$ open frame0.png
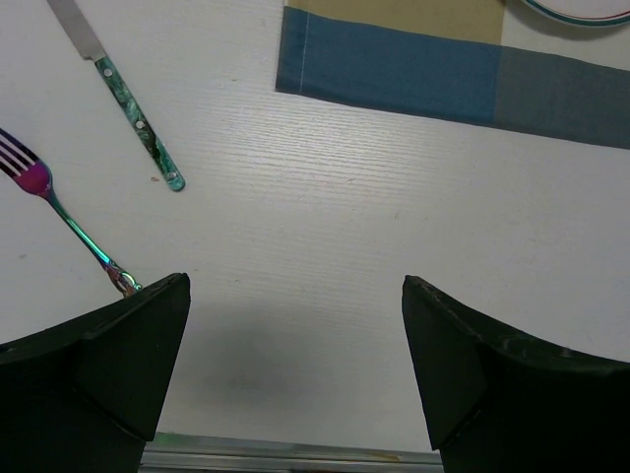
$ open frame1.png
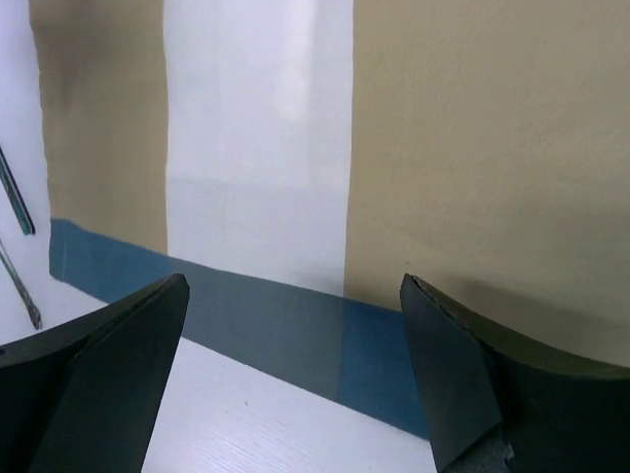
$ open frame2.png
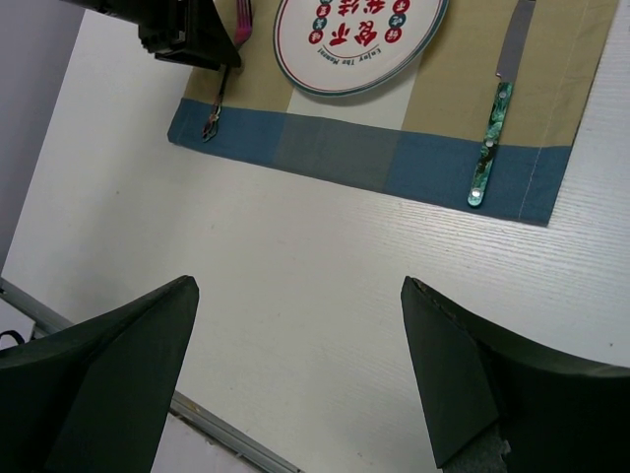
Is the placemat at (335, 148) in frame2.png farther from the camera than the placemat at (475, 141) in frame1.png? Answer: yes
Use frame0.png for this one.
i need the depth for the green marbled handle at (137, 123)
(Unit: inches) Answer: 11.9 in
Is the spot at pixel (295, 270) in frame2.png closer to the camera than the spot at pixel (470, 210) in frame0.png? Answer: no
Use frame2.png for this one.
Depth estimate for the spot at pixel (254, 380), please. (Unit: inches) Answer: 16.6 in
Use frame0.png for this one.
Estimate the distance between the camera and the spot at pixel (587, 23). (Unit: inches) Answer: 12.6 in
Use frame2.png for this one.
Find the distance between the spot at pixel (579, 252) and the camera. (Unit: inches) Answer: 11.9 in
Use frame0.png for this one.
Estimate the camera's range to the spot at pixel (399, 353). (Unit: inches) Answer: 13.1 in
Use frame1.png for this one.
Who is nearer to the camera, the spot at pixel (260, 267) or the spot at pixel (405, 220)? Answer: the spot at pixel (405, 220)
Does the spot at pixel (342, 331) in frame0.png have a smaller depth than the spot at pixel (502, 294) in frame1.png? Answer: no
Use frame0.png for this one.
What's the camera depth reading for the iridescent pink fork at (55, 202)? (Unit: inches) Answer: 11.9 in
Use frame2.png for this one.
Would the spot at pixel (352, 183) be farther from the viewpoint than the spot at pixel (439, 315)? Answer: yes
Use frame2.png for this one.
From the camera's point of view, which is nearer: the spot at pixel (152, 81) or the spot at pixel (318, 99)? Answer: the spot at pixel (318, 99)
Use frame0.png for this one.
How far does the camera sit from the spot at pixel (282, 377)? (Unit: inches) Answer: 12.8 in
